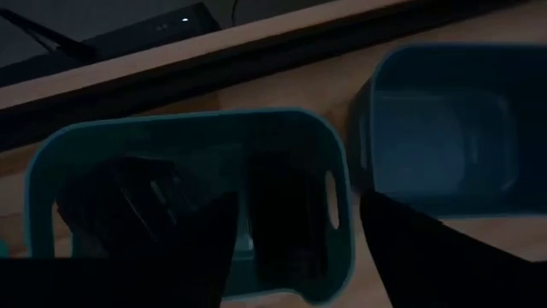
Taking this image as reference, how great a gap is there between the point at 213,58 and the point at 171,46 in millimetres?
34

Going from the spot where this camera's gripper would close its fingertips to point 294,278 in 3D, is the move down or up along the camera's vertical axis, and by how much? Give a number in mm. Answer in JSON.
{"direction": "down", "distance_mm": 54}

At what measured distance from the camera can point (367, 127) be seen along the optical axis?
0.159 metres

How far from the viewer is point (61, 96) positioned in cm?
18.1

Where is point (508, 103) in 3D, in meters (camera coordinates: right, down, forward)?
(0.185, -0.042, 0.216)

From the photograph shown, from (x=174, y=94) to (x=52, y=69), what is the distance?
0.485m

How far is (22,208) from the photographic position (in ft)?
0.601

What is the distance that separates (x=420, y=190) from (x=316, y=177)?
0.103 meters

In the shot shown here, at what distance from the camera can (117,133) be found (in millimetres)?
145

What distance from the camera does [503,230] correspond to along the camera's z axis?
220 mm

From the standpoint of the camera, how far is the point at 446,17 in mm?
219

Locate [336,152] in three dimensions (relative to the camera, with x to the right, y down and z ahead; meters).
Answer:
(0.032, -0.002, 0.144)

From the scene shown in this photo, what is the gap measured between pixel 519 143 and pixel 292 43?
19.2 centimetres

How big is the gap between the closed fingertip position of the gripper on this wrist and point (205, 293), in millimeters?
50

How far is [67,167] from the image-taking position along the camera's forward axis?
14.2cm

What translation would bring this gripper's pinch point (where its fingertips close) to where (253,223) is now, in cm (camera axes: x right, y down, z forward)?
(-2.5, 2.6, 7.7)

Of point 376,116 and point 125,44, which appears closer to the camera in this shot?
point 376,116

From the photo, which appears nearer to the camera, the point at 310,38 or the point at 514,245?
the point at 310,38

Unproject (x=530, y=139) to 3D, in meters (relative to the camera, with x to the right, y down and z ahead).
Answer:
(0.193, -0.013, 0.207)

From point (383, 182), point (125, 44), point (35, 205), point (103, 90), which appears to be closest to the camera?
point (35, 205)

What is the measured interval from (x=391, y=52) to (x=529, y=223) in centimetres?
19.5

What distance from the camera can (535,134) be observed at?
204mm

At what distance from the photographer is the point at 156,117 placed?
0.134m

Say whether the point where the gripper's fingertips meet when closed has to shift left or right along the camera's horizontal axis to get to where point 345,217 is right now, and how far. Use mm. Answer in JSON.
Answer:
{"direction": "right", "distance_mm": 27}

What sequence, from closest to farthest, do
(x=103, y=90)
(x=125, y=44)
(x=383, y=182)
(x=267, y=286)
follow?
(x=267, y=286) → (x=103, y=90) → (x=383, y=182) → (x=125, y=44)

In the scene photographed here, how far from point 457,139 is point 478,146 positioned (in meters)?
0.019
